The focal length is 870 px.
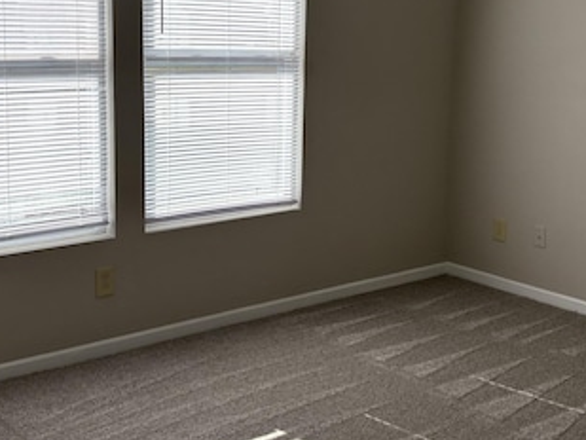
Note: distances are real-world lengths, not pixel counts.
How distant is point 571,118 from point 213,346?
208 cm

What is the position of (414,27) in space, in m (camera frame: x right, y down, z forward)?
(0.64, -1.02, 4.54)

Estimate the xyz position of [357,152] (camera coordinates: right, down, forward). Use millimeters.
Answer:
(333, -348, 4450)

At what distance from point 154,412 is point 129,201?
0.92 m

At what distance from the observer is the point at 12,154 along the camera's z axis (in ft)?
11.0

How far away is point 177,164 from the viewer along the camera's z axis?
3.82m

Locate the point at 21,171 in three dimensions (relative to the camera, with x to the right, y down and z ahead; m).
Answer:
(-1.06, -0.19, 3.40)

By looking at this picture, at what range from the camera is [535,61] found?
4397 mm

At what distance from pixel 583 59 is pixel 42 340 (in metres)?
2.81

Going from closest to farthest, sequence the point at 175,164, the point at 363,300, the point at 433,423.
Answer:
the point at 433,423, the point at 175,164, the point at 363,300

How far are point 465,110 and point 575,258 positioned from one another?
1.01 m

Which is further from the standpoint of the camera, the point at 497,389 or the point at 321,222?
the point at 321,222

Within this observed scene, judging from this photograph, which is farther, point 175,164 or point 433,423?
point 175,164

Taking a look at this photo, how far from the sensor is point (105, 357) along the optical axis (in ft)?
12.1

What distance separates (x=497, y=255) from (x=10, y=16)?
9.24 feet

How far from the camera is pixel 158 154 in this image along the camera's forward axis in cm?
375

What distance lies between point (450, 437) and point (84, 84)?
76.9 inches

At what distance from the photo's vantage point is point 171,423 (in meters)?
3.13

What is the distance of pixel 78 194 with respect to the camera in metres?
3.57

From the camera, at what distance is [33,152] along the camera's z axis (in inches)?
134

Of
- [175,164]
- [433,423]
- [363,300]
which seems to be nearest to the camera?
[433,423]

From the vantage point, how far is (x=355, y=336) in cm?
400
